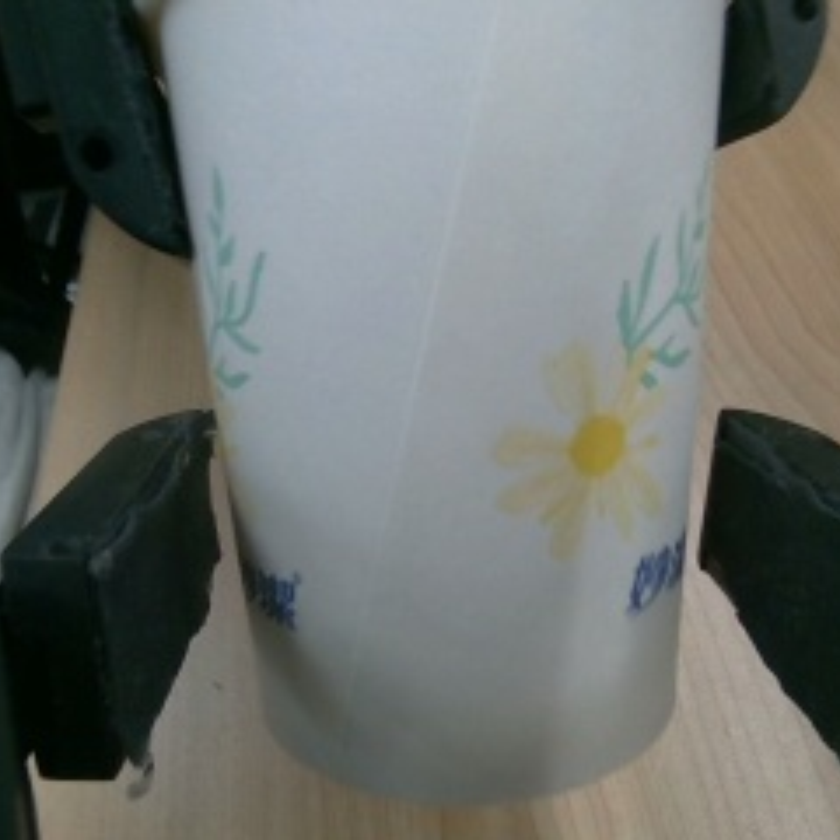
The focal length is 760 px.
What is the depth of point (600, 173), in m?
0.07
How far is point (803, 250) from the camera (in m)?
0.26
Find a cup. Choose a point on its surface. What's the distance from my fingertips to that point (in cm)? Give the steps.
Where the fingertips would meet: pixel (457, 463), depth ≈ 11.2 cm
Cup: pixel (446, 383), depth ≈ 7.1 cm
Forward = object depth − fingertip depth = 7.1 − 11.2 = -4.1 cm
Right of the fingertips ≈ -0.4 cm
Down from the fingertips ≈ -1.0 cm
Total distance = √(forward² + right² + down²) = √((-4.1)² + (-0.4)² + (-1.0)²) = 4.2 cm
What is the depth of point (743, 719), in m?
0.18
